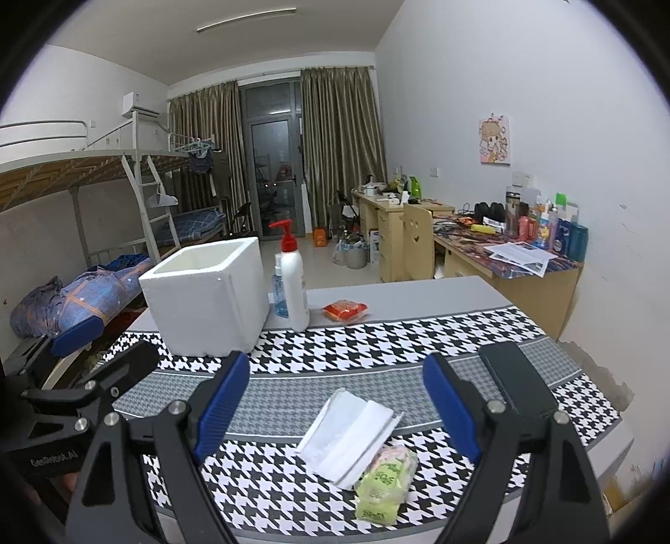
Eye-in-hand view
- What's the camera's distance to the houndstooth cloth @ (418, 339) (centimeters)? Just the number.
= 41.6
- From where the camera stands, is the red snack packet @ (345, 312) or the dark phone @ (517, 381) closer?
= dark phone
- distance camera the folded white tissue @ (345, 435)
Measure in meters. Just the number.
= 0.249
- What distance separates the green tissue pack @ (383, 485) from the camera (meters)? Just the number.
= 0.166
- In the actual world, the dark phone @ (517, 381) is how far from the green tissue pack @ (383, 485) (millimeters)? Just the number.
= 243
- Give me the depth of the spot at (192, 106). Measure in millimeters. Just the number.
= 2834
